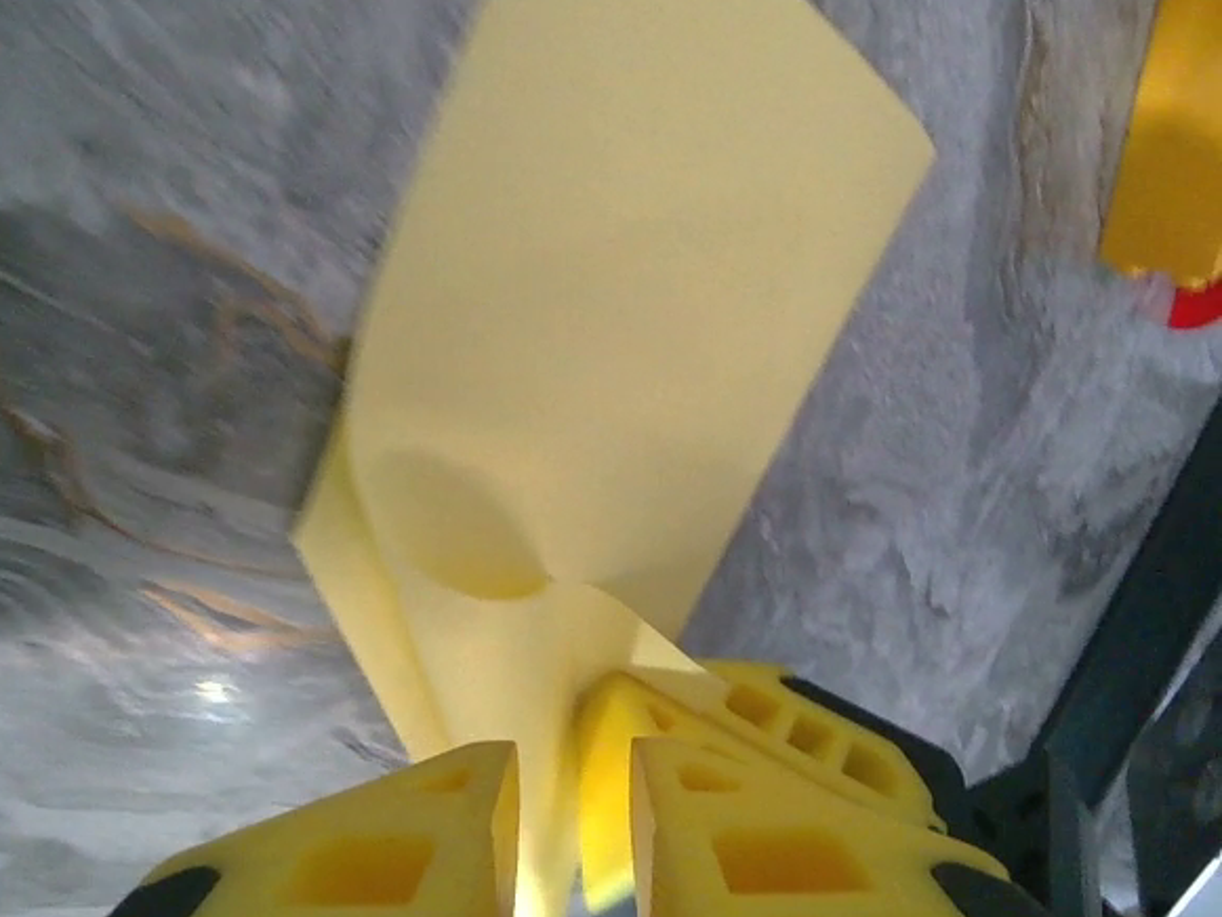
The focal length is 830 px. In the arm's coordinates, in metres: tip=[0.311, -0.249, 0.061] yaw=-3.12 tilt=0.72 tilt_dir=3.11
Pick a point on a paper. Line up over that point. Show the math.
Paper: at (667, 177)
Spot straight below the gripper: (376, 608)
Gap right in the image ≈ 0.057 m
Gap up in the image ≈ 0.056 m
Image right, in the arm's axes = (cos(yaw), sin(yaw)) = (cos(-3.12), sin(-3.12)) = (-1.000, -0.022)
Image up, in the arm's axes = (-sin(yaw), cos(yaw)) = (0.022, -1.000)
Move = gap right · image right + gap up · image up = 0.057 · (-1.000, -0.022) + 0.056 · (0.022, -1.000) = (-0.056, -0.057) m
Target = tip + move = (0.311, -0.249) + (-0.056, -0.057) = (0.255, -0.306) m
Distance to move = √((-0.056)² + (-0.057)²) = 0.080 m
Lined up before moving (within 0.02 m)? 0.080 ≥ 0.02, so no
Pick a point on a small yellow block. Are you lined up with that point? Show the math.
Small yellow block: at (1164, 226)
Spot straight below the gripper: (376, 608)
Gap right in the image ≈ 0.250 m
Gap up in the image ≈ 0.027 m
Image right, in the arm's axes = (cos(yaw), sin(yaw)) = (cos(-3.12), sin(-3.12)) = (-1.000, -0.022)
Image up, in the arm's axes = (-sin(yaw), cos(yaw)) = (0.022, -1.000)
Move = gap right · image right + gap up · image up = 0.250 · (-1.000, -0.022) + 0.027 · (0.022, -1.000) = (-0.249, -0.033) m
Target = tip + move = (0.311, -0.249) + (-0.249, -0.033) = (0.062, -0.282) m
Distance to move = √((-0.249)² + (-0.033)²) = 0.251 m
Lined up (within 0.02 m)? 0.251 ≥ 0.02, so no
